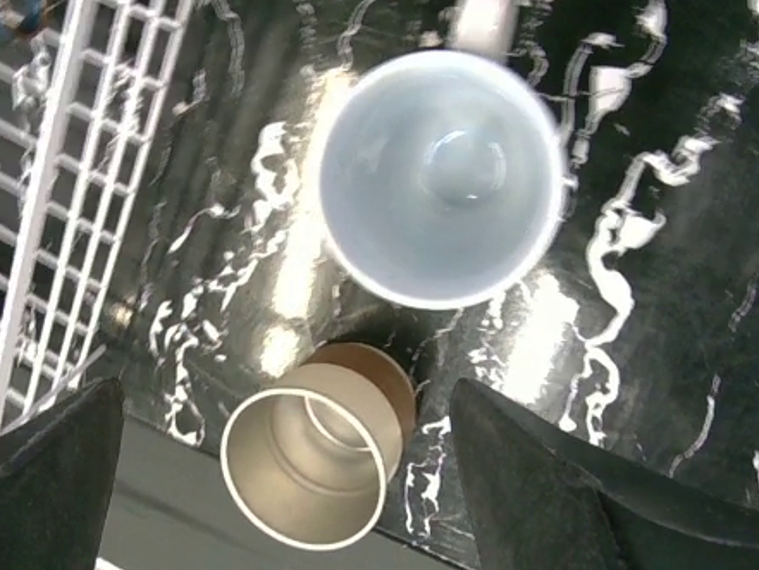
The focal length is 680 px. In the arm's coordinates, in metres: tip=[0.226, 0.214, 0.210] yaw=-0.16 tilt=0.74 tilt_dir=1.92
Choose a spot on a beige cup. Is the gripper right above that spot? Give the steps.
Beige cup: at (314, 445)
Going straight down, the gripper lands at: (405, 297)
Error right in the picture ≈ -0.065 m
Error up in the picture ≈ -0.103 m
Picture right, in the arm's axes = (cos(yaw), sin(yaw)) = (cos(-0.16), sin(-0.16)) = (0.987, -0.159)
Picture up, in the arm's axes = (-sin(yaw), cos(yaw)) = (0.159, 0.987)
Move = error right * picture right + error up * picture up = -0.065 * (0.987, -0.159) + (-0.103) * (0.159, 0.987) = (-0.081, -0.091) m
Target = tip + move = (0.226, 0.214) + (-0.081, -0.091) = (0.145, 0.123) m
Distance to move = sqrt((-0.081)^2 + (-0.091)^2) = 0.122 m
Lined up (within 0.02 m)? 0.122 >= 0.02, so no
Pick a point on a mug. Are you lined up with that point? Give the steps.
Mug: at (441, 161)
Going straight down, the gripper lands at: (405, 297)
Error right in the picture ≈ -0.004 m
Error up in the picture ≈ 0.046 m
Picture right, in the arm's axes = (cos(yaw), sin(yaw)) = (cos(-0.16), sin(-0.16)) = (0.987, -0.159)
Picture up, in the arm's axes = (-sin(yaw), cos(yaw)) = (0.159, 0.987)
Move = error right * picture right + error up * picture up = -0.004 * (0.987, -0.159) + 0.046 * (0.159, 0.987) = (0.003, 0.046) m
Target = tip + move = (0.226, 0.214) + (0.003, 0.046) = (0.229, 0.260) m
Distance to move = sqrt(0.003^2 + 0.046^2) = 0.046 m
Lined up (within 0.02 m)? 0.046 >= 0.02, so no
